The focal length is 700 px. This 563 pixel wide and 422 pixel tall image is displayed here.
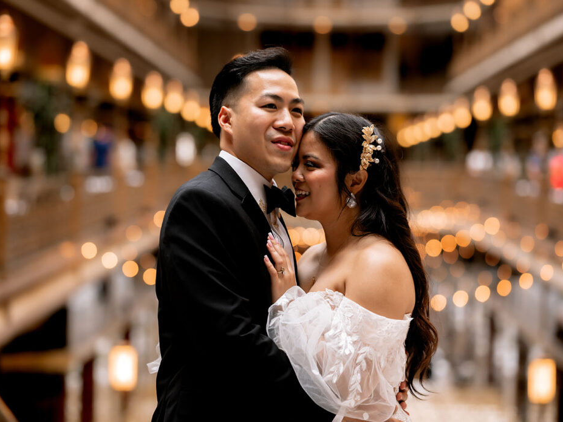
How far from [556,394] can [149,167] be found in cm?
1008

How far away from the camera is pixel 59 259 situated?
9319mm

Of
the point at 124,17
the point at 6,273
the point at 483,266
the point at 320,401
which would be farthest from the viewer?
the point at 483,266

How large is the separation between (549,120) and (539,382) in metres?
11.2

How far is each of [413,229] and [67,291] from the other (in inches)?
258

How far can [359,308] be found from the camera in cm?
266

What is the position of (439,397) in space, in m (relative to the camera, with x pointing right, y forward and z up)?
(4.07, 18.26, -4.81)

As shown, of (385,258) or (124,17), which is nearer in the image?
(385,258)

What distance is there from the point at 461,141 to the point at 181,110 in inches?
519

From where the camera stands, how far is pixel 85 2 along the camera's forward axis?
14.7 metres

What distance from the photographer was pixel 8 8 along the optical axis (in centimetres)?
1244

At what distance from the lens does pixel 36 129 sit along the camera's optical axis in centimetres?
992

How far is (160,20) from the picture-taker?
24.7m

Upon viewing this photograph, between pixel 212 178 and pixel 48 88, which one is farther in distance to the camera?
pixel 48 88

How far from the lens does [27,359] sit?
41.8 ft

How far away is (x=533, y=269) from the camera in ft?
42.4

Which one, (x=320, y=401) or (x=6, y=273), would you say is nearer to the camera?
(x=320, y=401)

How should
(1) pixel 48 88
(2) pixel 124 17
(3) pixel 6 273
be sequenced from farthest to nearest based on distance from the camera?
(2) pixel 124 17
(1) pixel 48 88
(3) pixel 6 273

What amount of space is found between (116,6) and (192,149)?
7.44m

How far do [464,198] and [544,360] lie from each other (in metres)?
10.2

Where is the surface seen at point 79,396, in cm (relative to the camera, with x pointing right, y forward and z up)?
(-424, 1475, -391)

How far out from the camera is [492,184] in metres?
18.0

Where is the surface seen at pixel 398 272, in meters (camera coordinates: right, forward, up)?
(0.46, 2.77, -0.24)
